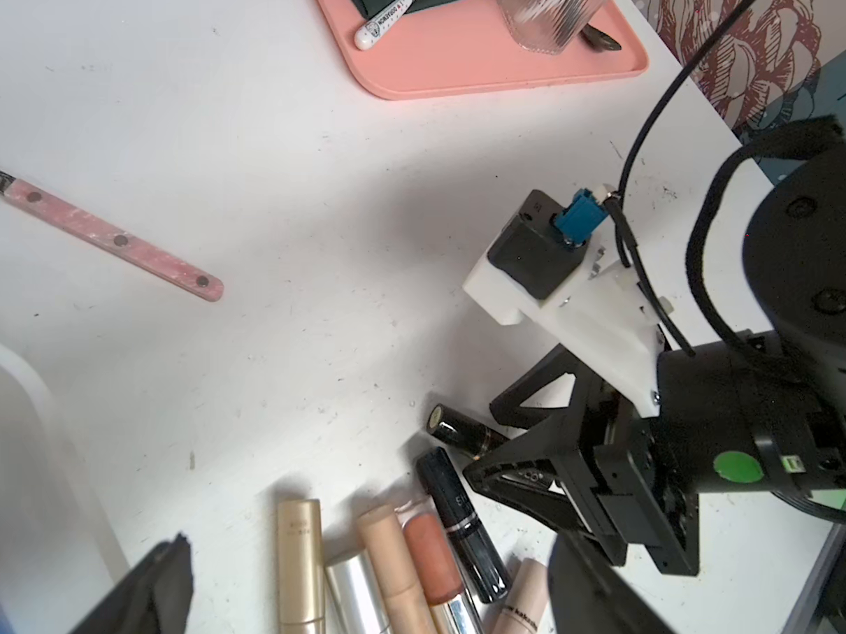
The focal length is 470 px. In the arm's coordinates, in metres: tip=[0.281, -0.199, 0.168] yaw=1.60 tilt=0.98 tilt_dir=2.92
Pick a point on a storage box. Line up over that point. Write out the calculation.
Storage box: pixel (29, 375)
Spot straight below the gripper: (256, 550)
Error right in the picture ≈ -0.093 m
Error up in the picture ≈ 0.053 m
Picture right, in the arm's axes = (cos(yaw), sin(yaw)) = (cos(1.60), sin(1.60)) = (-0.029, 1.000)
Picture up, in the arm's axes = (-sin(yaw), cos(yaw)) = (-1.000, -0.029)
Move = error right × picture right + error up × picture up = -0.093 × (-0.029, 1.000) + 0.053 × (-1.000, -0.029) = (-0.050, -0.095) m
Target = tip + move = (0.281, -0.199) + (-0.050, -0.095) = (0.231, -0.294) m
Distance to move = √((-0.050)² + (-0.095)²) = 0.107 m
Already lined up (within 0.02 m)? 0.107 ≥ 0.02, so no
